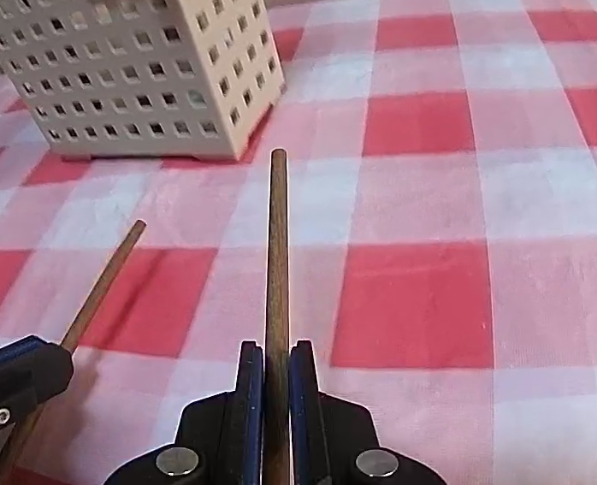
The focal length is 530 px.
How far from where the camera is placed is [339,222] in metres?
0.23

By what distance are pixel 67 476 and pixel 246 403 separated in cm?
11.3

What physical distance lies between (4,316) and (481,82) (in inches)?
11.22

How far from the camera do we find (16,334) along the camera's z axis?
22.0 cm

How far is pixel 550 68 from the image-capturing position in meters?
0.28

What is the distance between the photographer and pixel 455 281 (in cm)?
18.9

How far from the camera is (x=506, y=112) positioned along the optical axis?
0.25 m

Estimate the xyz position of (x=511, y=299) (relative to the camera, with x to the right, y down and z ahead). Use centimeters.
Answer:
(7.6, 2.1, 17.8)

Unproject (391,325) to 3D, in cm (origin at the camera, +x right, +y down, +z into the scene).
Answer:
(3.3, 2.9, 18.3)

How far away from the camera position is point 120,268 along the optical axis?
0.23 metres

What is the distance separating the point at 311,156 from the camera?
26.3 cm

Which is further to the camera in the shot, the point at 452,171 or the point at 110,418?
the point at 452,171

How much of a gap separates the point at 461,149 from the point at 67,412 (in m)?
0.21

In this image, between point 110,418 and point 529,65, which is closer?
point 110,418

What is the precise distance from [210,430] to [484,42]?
309 millimetres

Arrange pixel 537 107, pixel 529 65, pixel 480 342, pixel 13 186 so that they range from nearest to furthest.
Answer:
pixel 480 342, pixel 537 107, pixel 529 65, pixel 13 186

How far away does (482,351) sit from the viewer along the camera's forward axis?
16.7 centimetres

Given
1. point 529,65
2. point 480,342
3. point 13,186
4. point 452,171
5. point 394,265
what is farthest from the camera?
point 13,186

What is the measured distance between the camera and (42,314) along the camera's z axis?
226mm

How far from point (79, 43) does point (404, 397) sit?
0.737ft

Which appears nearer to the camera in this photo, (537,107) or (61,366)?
(61,366)

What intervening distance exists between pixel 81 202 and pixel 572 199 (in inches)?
9.97

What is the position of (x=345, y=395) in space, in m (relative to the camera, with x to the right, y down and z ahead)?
(0.016, 0.050, 0.168)
